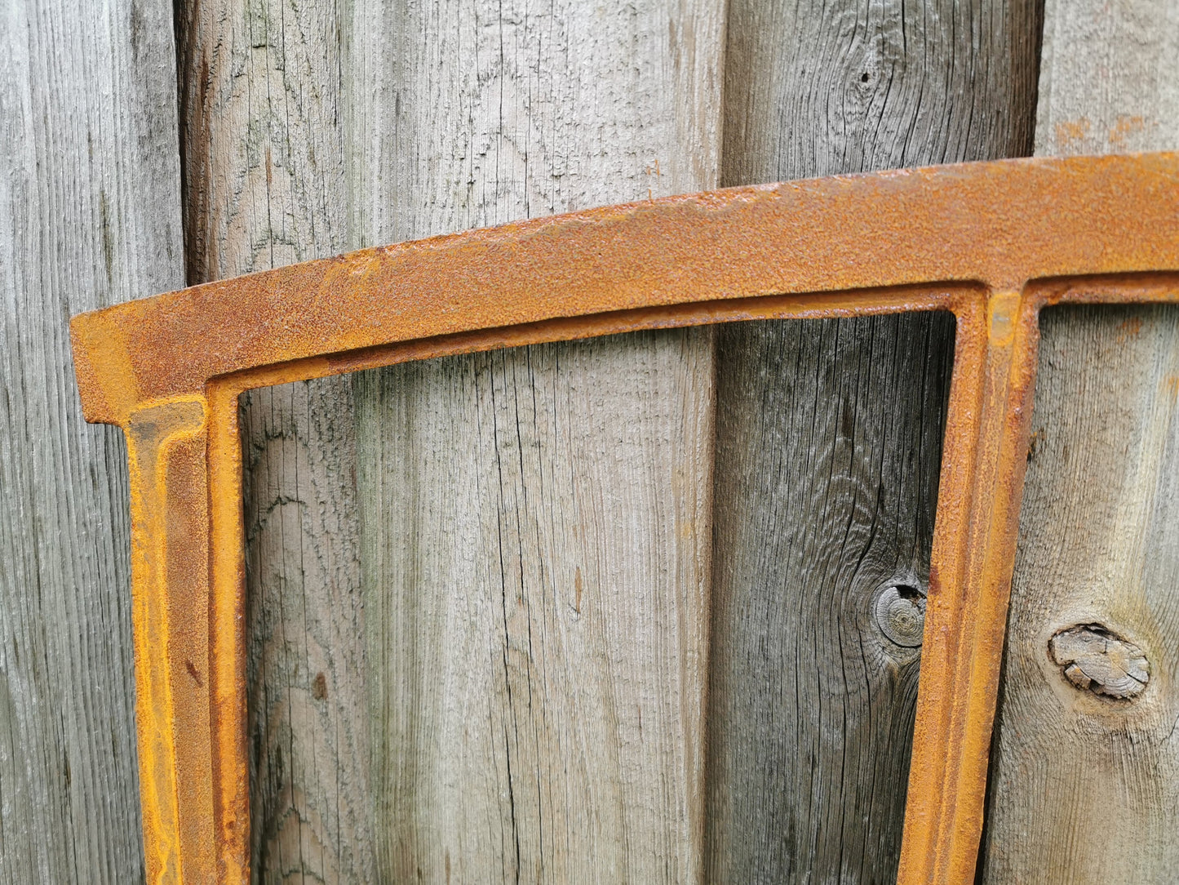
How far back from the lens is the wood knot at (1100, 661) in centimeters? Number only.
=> 26.1
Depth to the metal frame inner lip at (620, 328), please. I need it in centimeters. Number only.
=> 27.1
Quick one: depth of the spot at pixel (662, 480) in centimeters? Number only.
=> 29.9
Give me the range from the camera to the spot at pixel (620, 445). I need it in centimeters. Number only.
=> 30.3
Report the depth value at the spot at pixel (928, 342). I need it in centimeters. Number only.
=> 28.8
